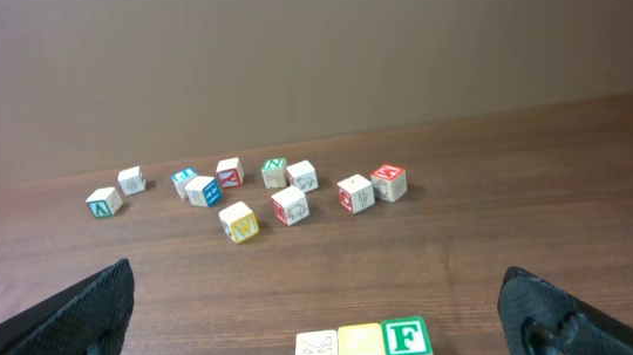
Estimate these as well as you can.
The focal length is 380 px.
Q1. Who's farther from the camera here, the pale whitish wooden letter cube at x=355, y=188 or the yellow cube at x=360, y=338? Use a full sentence.
A1. As for the pale whitish wooden letter cube at x=355, y=188 and the yellow cube at x=360, y=338, the farther away is the pale whitish wooden letter cube.

Q2. What gripper opening do I need for the pale whitish wooden letter cube at x=355, y=188? Use a full sentence.
A2. Measured across, the pale whitish wooden letter cube at x=355, y=188 comes to 4.1 cm.

